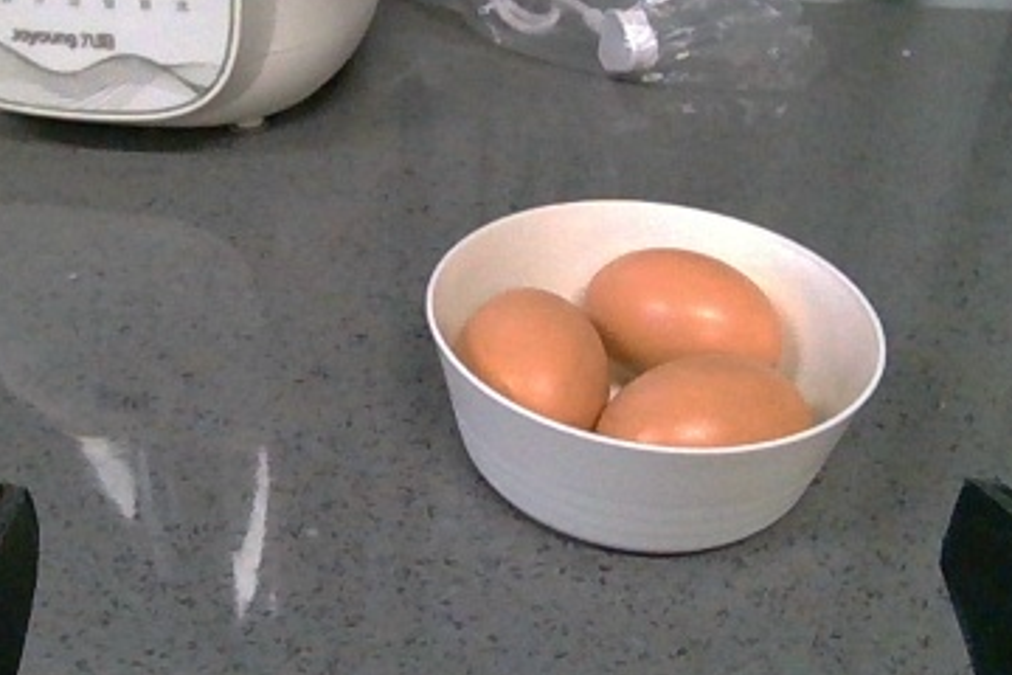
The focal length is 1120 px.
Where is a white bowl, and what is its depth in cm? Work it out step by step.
Position in the image: (631, 496)
Opposite edges: (445, 376), (881, 376)
Size in pixels = 881 − 445 = 436 px
Actual size ≈ 10.8 cm
Distance = focal length × actual size / size in pixels = 1120 × 10.8 / 436 = 27.7 cm
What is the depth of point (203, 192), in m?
0.460
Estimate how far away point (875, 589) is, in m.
0.274
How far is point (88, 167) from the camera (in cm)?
47.9
